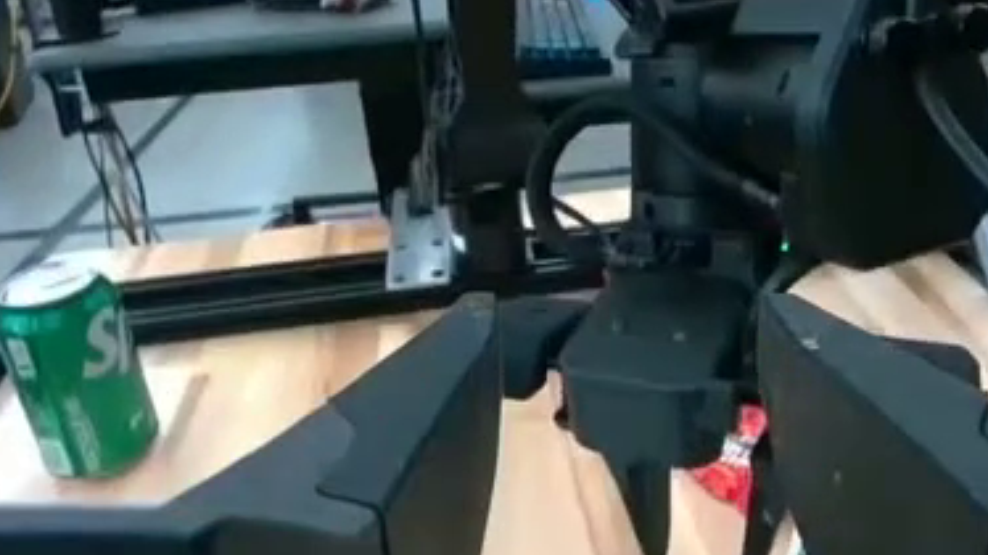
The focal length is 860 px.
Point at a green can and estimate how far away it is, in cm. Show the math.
Pixel: (62, 329)
Edges: (41, 264), (106, 476)
Apparent size = √((106 - 41)² + (476 - 264)²) = 222 px
Real size ≈ 13.1 cm
Depth = focal length · real size / apparent size = 860 · 13.1 / 222 = 50.7 cm
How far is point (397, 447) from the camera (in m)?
0.066
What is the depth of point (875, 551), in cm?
7.5
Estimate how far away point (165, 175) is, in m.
3.145
